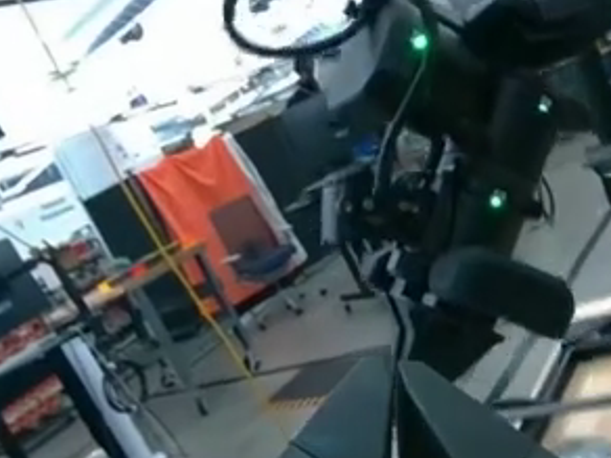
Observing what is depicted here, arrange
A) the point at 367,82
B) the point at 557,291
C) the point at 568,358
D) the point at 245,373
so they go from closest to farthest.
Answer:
1. the point at 557,291
2. the point at 367,82
3. the point at 568,358
4. the point at 245,373

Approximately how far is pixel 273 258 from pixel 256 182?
1.968 ft

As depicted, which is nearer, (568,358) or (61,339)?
(568,358)

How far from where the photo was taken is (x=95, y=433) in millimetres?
3533

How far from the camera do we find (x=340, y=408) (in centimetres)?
8.3

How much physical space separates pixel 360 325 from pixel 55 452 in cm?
208.5

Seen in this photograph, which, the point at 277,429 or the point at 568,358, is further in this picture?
the point at 277,429

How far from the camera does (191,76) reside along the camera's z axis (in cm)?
512.5

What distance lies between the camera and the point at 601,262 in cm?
362.5

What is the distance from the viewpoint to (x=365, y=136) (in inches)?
15.02

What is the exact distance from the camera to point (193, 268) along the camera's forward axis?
16.325ft

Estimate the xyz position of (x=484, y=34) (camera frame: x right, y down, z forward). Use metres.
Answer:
(0.099, -0.107, 0.376)

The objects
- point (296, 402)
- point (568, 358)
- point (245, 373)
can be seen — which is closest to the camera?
point (568, 358)

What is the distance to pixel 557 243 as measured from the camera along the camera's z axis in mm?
4230

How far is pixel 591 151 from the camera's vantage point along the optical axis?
1.22 meters

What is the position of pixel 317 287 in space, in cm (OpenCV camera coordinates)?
(10.6, 51.7, 593.3)

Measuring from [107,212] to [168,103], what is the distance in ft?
2.99

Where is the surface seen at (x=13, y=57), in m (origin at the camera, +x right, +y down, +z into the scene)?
(-1.972, -1.156, 4.722)

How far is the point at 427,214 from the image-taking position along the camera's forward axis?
0.38 metres

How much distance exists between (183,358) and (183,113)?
5.901 ft

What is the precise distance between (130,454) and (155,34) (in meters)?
2.98

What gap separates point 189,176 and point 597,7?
15.919 feet

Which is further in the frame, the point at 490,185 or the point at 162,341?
the point at 162,341
